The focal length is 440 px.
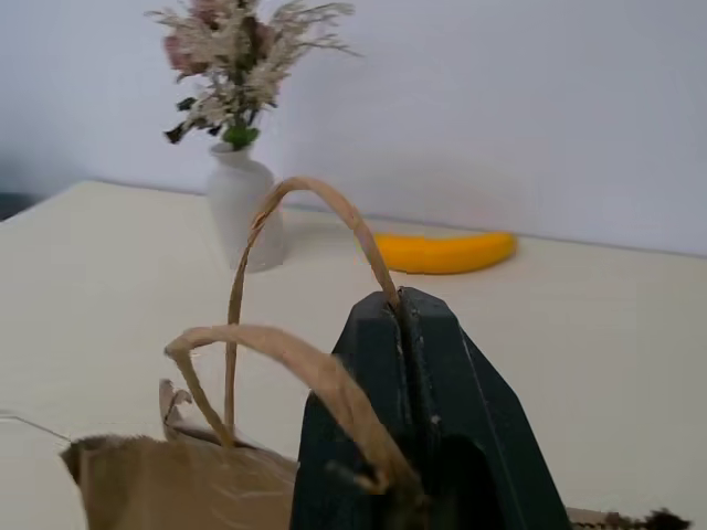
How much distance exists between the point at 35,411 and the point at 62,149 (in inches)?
24.30

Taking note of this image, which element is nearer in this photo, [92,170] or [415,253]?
[415,253]

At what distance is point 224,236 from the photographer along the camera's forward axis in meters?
0.51

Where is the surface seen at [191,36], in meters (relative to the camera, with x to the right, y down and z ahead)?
(-0.128, -0.188, 0.357)

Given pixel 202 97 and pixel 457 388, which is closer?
pixel 457 388

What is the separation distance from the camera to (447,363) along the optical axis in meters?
0.07

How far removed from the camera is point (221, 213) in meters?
0.48

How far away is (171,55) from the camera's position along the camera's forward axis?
1.217 ft

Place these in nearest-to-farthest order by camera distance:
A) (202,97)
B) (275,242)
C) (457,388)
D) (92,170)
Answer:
1. (457,388)
2. (202,97)
3. (275,242)
4. (92,170)

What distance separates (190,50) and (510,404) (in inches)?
15.36

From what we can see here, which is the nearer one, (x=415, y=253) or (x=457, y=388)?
(x=457, y=388)

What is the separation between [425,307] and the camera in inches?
3.13

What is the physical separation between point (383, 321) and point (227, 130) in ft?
1.33

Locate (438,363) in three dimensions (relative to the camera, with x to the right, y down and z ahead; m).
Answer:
(0.014, 0.015, 0.066)

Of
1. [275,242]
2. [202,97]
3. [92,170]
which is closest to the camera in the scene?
[202,97]

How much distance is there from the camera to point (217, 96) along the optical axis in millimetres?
378

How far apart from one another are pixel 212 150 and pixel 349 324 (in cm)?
43.5

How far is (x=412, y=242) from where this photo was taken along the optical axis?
48.9 centimetres

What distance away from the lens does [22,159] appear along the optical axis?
85.8 centimetres

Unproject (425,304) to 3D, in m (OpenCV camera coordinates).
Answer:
(0.015, 0.007, 0.082)

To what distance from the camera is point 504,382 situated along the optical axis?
67 mm

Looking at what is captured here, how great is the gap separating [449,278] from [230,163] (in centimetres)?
26.6

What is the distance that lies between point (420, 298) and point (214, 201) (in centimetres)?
43.4
